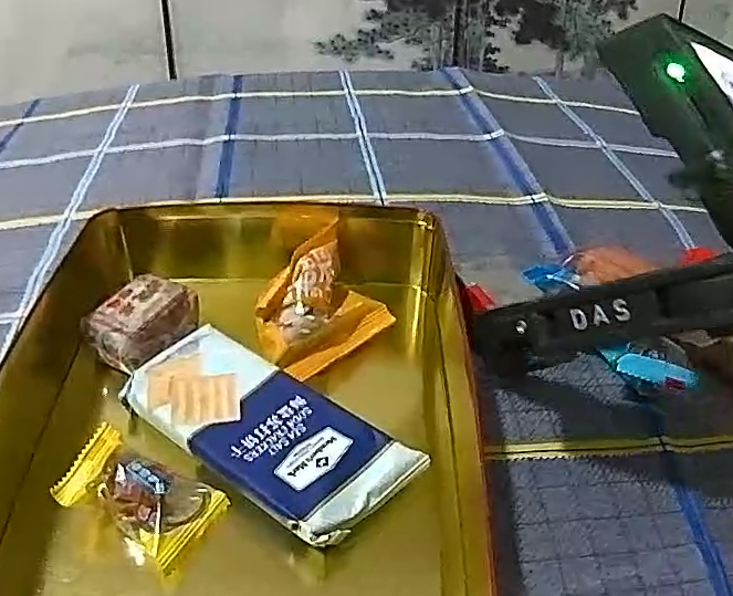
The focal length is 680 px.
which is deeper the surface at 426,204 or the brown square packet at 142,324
The surface at 426,204.
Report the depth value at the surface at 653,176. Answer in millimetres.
518 millimetres.
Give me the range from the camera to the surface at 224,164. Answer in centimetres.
48.4 centimetres.
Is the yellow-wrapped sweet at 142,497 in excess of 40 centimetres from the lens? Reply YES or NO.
NO.
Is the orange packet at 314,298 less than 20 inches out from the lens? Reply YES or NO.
YES.
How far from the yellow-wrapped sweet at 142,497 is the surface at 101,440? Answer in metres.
0.035 metres.
